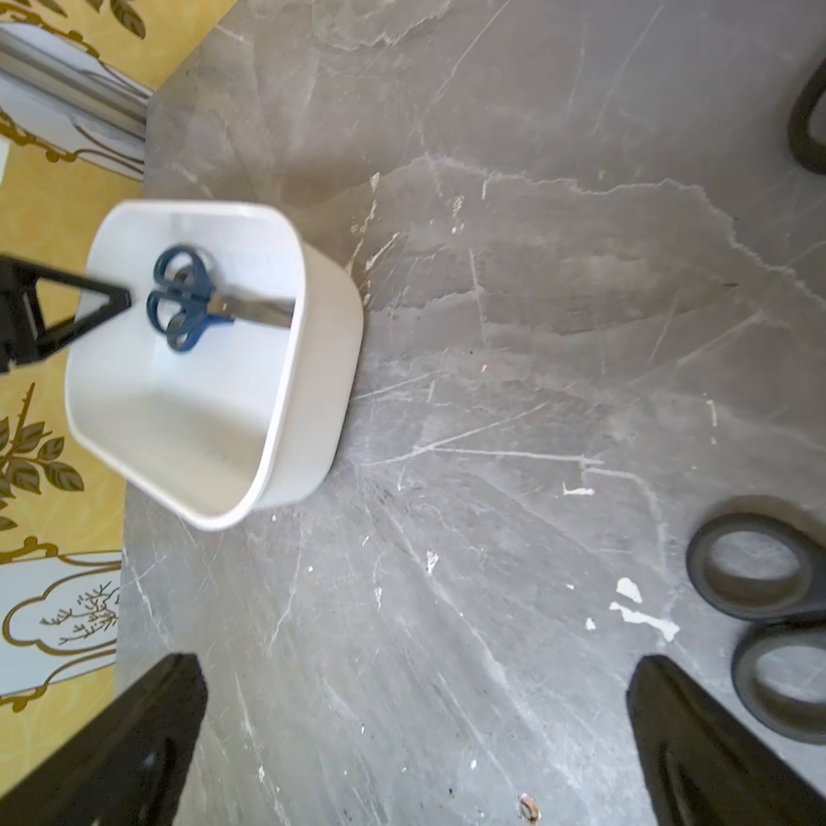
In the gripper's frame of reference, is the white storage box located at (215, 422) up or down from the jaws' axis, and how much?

73 mm down

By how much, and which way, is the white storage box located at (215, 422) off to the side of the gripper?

143 mm left

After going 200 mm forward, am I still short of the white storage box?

yes

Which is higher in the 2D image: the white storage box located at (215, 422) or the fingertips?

the white storage box located at (215, 422)

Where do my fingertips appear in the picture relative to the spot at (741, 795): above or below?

above

